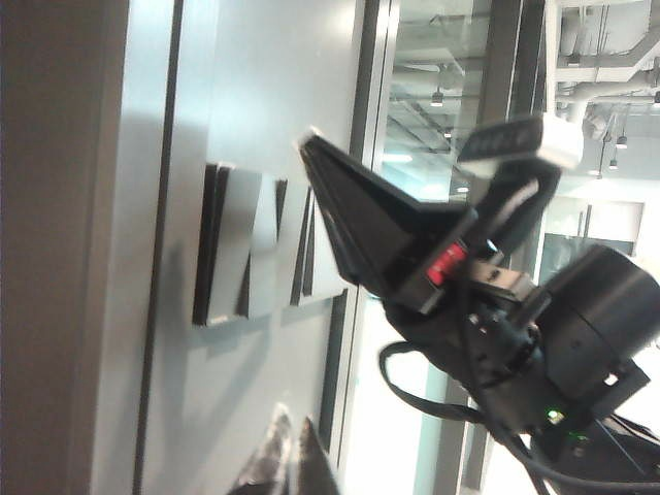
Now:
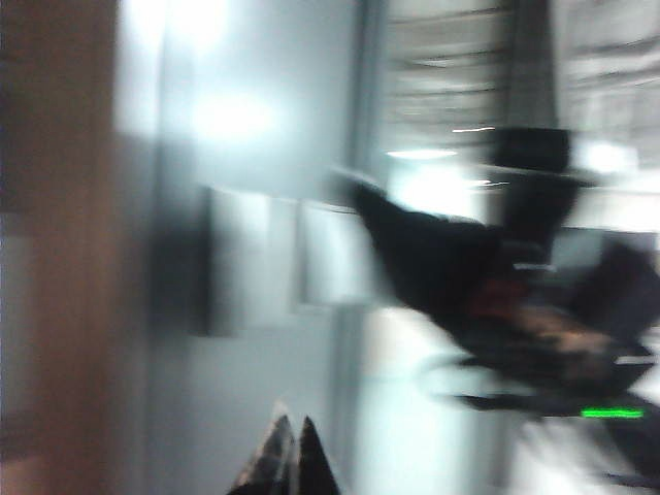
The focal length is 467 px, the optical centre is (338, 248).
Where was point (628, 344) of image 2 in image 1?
moved
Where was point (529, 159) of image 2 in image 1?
moved
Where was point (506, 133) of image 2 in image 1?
moved
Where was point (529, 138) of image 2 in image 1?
moved
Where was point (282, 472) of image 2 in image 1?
on the gripper
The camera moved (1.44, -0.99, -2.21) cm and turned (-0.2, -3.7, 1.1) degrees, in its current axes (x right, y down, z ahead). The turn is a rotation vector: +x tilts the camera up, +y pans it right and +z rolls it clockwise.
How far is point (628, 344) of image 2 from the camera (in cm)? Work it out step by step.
In image 1: it moved, so can't triangulate
Depth ≈ 26.0 cm
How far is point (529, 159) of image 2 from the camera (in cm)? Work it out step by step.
In image 1: it moved, so can't triangulate
Depth ≈ 25.2 cm
